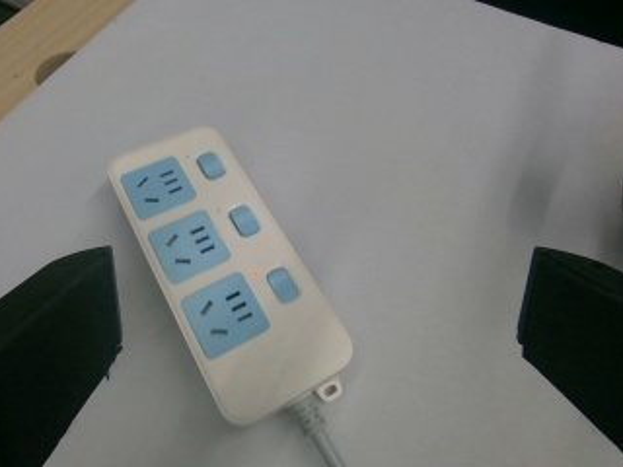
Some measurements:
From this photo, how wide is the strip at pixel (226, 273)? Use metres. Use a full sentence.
To fit around the strip at pixel (226, 273), the fingers should spread 0.070 metres.
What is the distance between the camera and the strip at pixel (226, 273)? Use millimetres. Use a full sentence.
Looking through the camera, the strip at pixel (226, 273) is about 218 millimetres away.
